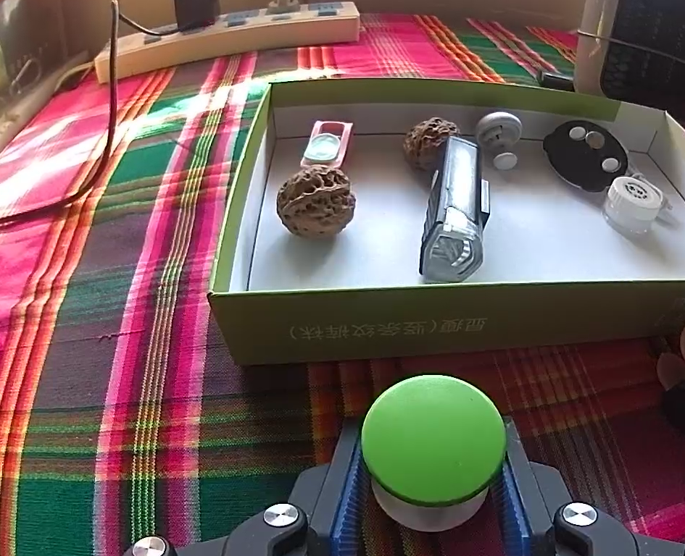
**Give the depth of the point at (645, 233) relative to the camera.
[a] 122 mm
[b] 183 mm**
b

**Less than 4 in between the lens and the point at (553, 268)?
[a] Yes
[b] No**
b

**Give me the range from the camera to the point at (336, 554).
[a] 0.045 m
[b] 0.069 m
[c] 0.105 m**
b

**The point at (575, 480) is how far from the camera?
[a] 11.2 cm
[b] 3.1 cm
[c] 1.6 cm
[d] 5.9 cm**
a

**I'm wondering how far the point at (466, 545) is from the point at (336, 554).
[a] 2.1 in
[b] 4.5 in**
a

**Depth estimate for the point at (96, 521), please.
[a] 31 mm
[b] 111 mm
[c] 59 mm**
b

